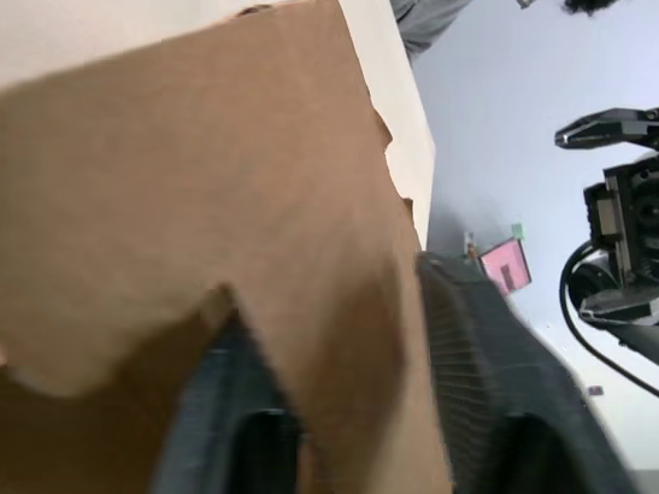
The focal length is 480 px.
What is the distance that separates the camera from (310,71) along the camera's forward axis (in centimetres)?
8.9

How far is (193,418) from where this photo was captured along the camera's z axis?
0.200 ft

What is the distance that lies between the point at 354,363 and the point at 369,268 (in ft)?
0.059

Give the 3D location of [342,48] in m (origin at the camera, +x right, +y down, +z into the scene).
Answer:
(0.003, -0.045, 0.106)

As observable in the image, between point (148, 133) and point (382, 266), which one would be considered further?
point (382, 266)

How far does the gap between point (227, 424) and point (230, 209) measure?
0.101ft

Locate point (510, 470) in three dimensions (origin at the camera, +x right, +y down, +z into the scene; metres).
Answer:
(0.024, 0.030, 0.064)

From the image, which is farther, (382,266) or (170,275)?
(382,266)

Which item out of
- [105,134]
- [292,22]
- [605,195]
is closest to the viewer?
[105,134]

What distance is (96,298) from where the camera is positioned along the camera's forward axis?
64 mm

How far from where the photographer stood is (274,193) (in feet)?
0.252

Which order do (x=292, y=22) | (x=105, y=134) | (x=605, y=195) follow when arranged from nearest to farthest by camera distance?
(x=105, y=134)
(x=292, y=22)
(x=605, y=195)

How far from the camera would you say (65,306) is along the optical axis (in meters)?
0.062

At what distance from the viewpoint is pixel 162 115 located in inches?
2.51

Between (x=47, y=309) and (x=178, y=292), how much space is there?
0.017 meters

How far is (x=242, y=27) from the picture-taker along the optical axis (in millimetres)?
74

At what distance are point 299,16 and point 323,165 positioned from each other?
2.9cm

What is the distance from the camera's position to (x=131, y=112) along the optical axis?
0.203 ft

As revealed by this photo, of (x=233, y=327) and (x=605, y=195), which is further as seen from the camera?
(x=605, y=195)

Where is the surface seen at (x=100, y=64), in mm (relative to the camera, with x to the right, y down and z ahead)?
(-30, -24, 59)

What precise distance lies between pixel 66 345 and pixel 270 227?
3.4 cm

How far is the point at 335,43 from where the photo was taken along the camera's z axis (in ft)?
0.334
